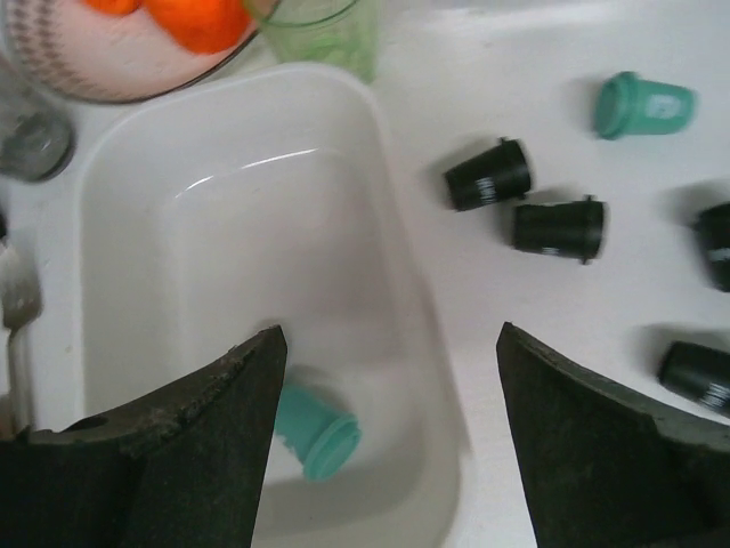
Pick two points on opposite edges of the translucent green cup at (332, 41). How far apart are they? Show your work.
Physical size ≈ 6.3 cm
Endpoints: (268, 41), (376, 41)
Size in pixels = 376 - 268 = 108 px
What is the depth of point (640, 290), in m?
0.237
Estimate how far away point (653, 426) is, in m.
0.068
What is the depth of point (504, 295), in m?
0.246
